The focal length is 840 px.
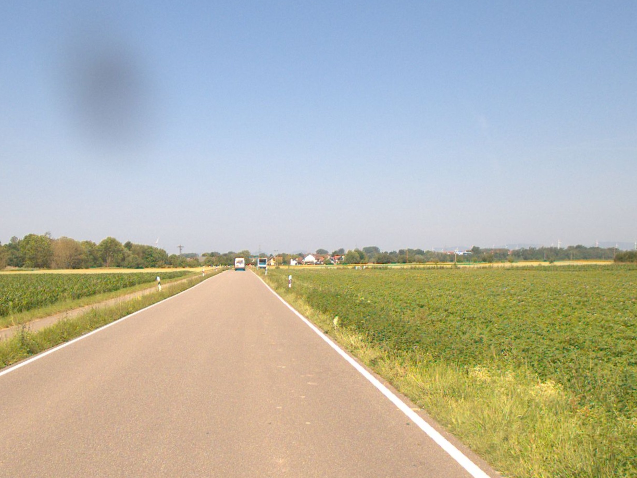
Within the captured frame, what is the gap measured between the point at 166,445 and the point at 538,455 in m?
2.98

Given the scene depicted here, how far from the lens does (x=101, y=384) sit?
1123cm

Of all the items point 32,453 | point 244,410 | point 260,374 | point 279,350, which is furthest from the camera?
point 279,350

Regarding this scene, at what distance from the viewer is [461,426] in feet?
26.0

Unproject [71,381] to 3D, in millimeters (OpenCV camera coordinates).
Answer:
(-3462, 1898, 11544)

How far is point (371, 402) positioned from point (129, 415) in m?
2.75

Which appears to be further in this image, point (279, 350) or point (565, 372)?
point (279, 350)

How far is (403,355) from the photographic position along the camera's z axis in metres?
12.5

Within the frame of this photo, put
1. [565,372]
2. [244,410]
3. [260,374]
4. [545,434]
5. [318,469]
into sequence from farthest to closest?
[260,374], [565,372], [244,410], [545,434], [318,469]

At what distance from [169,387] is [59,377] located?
2506 mm

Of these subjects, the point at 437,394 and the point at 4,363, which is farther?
the point at 4,363

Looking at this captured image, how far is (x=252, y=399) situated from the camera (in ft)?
31.6

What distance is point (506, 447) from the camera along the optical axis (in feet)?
22.7

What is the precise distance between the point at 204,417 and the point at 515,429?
3.01 metres

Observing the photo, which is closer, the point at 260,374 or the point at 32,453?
the point at 32,453

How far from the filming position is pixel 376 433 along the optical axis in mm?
7752

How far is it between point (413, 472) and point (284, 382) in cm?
481

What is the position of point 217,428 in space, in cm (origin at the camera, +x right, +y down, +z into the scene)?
(-95, 169, 783)

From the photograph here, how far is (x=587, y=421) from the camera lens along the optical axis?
23.3ft

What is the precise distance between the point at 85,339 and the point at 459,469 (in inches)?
546

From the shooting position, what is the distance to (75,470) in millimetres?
6225

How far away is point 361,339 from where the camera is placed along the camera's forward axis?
15922mm

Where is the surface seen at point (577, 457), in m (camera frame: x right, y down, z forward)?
(1.80, 1.46, 5.98)
